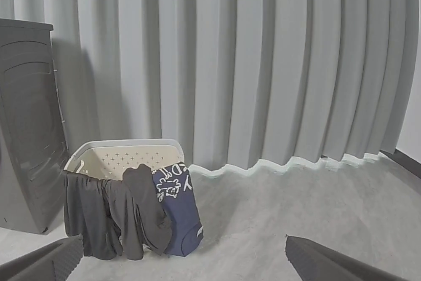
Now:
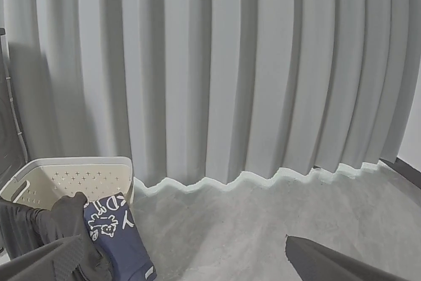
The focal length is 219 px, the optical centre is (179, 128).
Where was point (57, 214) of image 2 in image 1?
[128, 181]
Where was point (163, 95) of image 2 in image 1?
[193, 90]
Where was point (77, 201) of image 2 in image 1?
[144, 170]
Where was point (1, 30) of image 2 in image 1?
[50, 26]
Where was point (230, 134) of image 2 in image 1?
[251, 124]
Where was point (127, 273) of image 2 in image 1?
[183, 232]
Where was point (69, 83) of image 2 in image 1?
[109, 77]
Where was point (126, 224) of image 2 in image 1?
[186, 187]
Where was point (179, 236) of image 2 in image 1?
[210, 211]
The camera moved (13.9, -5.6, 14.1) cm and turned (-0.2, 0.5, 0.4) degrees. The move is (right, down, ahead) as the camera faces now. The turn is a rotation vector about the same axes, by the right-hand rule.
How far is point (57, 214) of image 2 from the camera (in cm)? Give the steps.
Same point in image 1: (128, 181)
Lens distortion: too large to triangulate
Estimated depth ~ 45.1 cm
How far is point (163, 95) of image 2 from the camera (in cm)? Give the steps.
Same point in image 1: (193, 90)
Lens distortion: small
Without the rotation = (193, 90) rotated by (0.2, -0.5, -0.4) degrees = (191, 89)
Shift in x = 191 - 163 = 28 px
Pixels from centre = 191 - 179 = 12 px
Depth = (focal length * move right - pixels from centre * move ahead) / shift = (219 * 13.9 - 12 * 14.1) / 28 = (3044.1 - 169.2) / 28 = 2874.9 / 28 = 102.7 cm
